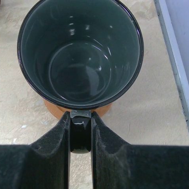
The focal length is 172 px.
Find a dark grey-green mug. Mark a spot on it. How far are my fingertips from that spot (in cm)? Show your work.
Where the fingertips would meet: at (80, 114), depth ≈ 15.0 cm
Dark grey-green mug: at (79, 55), depth ≈ 17.3 cm
Forward = object depth − fingertip depth = 17.3 − 15.0 = 2.3 cm
Right of the fingertips ≈ -0.1 cm
Down from the fingertips ≈ -5.8 cm
Total distance = √(forward² + right² + down²) = √(2.3² + (-0.1)² + (-5.8)²) = 6.2 cm
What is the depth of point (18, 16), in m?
0.234
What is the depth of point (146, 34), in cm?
23.0
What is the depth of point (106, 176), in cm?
5.6
